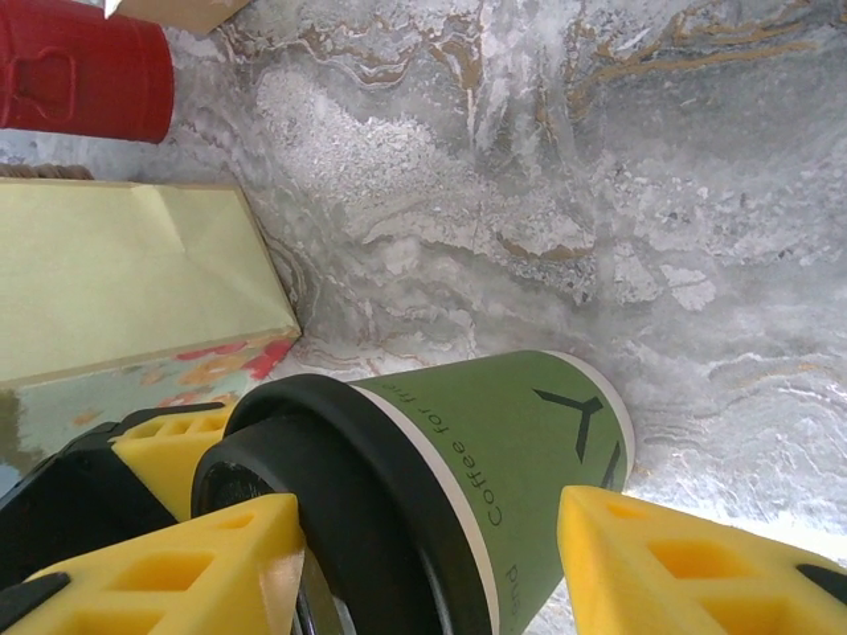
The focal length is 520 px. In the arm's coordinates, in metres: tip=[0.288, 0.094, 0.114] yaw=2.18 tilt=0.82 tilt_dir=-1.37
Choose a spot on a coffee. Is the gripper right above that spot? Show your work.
Coffee: at (530, 438)
Spot straight below the gripper: (431, 513)
Error right in the picture: about -0.006 m (as if seen from straight overhead; perspective puts the point's pixel right of the landing spot)
Error up in the picture: about 0.000 m
Picture right, in the arm's axes = (cos(yaw), sin(yaw)) = (cos(2.18), sin(2.18)) = (-0.572, 0.820)
Picture up, in the arm's axes = (-sin(yaw), cos(yaw)) = (-0.820, -0.572)
Move = error right * picture right + error up * picture up = -0.006 * (-0.572, 0.820) + 0.000 * (-0.820, -0.572) = (0.003, -0.005) m
New position = tip + move = (0.288, 0.094) + (0.003, -0.005) = (0.291, 0.089) m
Length of the move = sqrt(0.003^2 + (-0.005)^2) = 0.006 m
Lined up (within 0.02 m)? 0.006 < 0.02, so yes
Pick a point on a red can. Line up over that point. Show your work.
Red can: at (80, 68)
Spot straight below the gripper: (431, 513)
Error right in the picture: about -0.345 m
Error up in the picture: about 0.165 m
Picture right, in the arm's axes = (cos(yaw), sin(yaw)) = (cos(2.18), sin(2.18)) = (-0.572, 0.820)
Picture up, in the arm's axes = (-sin(yaw), cos(yaw)) = (-0.820, -0.572)
Move = error right * picture right + error up * picture up = -0.345 * (-0.572, 0.820) + 0.165 * (-0.820, -0.572) = (0.062, -0.377) m
New position = tip + move = (0.288, 0.094) + (0.062, -0.377) = (0.350, -0.283) m
Length of the move = sqrt(0.062^2 + (-0.377)^2) = 0.382 m
Lined up before moving (within 0.02 m)? 0.382 >= 0.02, so no
